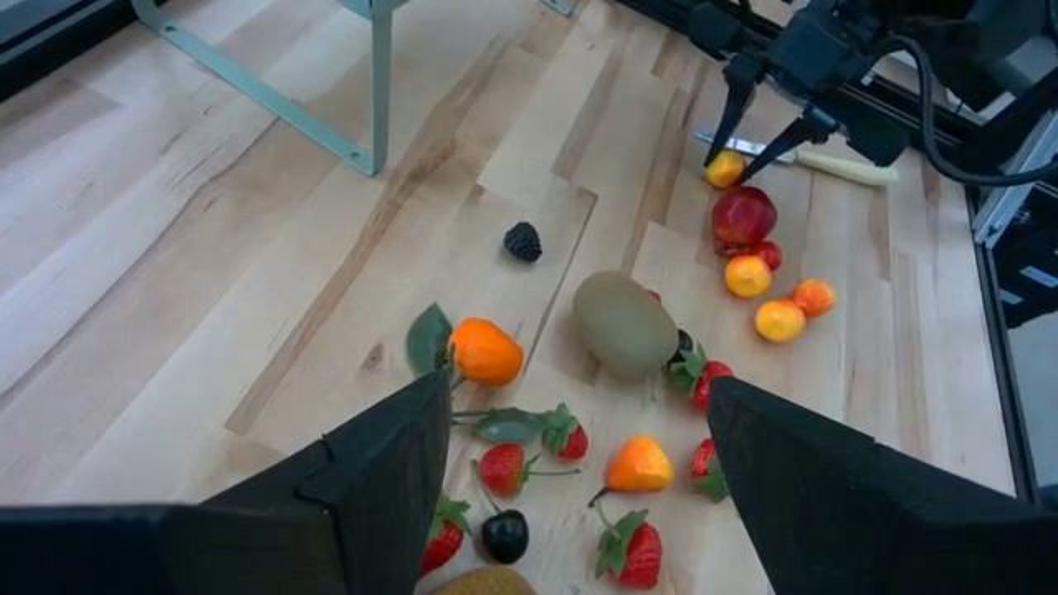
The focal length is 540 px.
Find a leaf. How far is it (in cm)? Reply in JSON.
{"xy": [432, 328], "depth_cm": 32.1}
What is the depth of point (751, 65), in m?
0.403
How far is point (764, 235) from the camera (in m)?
0.408
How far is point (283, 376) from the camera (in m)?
0.289
